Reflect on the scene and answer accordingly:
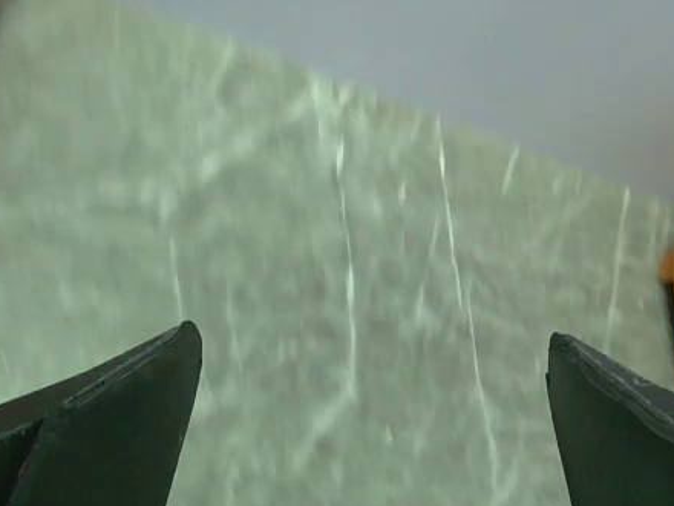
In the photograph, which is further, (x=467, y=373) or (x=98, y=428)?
(x=467, y=373)

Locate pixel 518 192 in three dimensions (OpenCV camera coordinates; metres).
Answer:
(0.174, -0.058, 0.562)

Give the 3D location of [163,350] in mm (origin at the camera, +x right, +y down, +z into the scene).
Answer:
(-36, 21, 130)

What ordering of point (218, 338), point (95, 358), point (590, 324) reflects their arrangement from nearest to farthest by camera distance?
point (95, 358) < point (218, 338) < point (590, 324)

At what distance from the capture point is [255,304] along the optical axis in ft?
1.407

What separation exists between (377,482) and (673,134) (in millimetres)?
414

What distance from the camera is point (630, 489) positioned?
9.2 centimetres

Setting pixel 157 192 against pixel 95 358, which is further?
pixel 157 192

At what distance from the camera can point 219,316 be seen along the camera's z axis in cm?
41.7

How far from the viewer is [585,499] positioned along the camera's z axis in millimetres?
114

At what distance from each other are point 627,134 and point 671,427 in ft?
1.758

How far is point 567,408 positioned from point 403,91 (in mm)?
443

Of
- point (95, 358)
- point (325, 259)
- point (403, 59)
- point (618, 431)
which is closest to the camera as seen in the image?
point (618, 431)

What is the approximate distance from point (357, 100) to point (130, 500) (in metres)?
0.454

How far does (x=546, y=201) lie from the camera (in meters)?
0.572

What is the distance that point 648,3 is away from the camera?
0.413m

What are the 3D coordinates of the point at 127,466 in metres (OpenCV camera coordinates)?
(-0.039, 0.040, 0.114)

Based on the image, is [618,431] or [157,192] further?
[157,192]

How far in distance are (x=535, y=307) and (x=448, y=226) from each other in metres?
0.108

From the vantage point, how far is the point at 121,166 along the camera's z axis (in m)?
0.429

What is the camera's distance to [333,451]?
41.2cm

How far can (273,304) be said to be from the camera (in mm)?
434

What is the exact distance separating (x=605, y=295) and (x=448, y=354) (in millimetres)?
198
